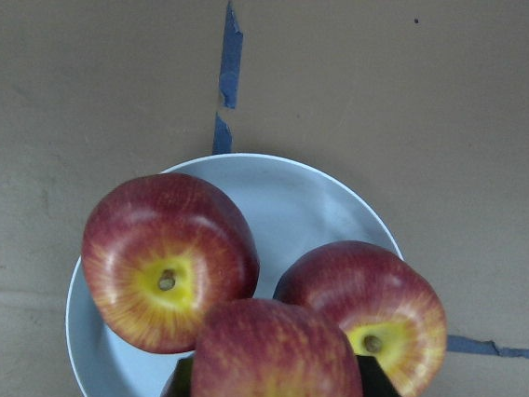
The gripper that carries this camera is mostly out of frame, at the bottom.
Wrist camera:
Operator: What is the up/down distance the TCP must travel in the tool frame to align with the apple @ (169, 251)?
Robot: 4.7 centimetres up
Operator: Ignoring left-right and up-down, how far ahead of the fingers along the gripper's axis is the apple @ (169, 251)?
Robot: 1.3 centimetres
Operator: What's the horizontal offset of the apple @ (169, 251) from the tool tip in this view?
Robot: 4.1 centimetres to the left
